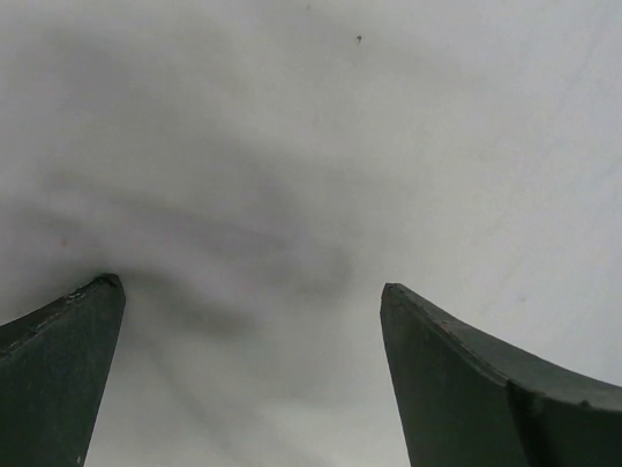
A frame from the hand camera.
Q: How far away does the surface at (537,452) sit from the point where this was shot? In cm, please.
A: Roughly 6.7 cm
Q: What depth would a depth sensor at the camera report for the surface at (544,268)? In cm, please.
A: Roughly 21.9 cm
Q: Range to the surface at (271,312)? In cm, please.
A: Roughly 17.2 cm
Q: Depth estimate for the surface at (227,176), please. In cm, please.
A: Roughly 15.1 cm
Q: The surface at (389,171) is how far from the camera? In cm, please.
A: Roughly 17.4 cm
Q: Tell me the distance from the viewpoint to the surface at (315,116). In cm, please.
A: Roughly 15.7 cm
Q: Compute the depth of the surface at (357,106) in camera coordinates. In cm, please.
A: Roughly 16.1 cm
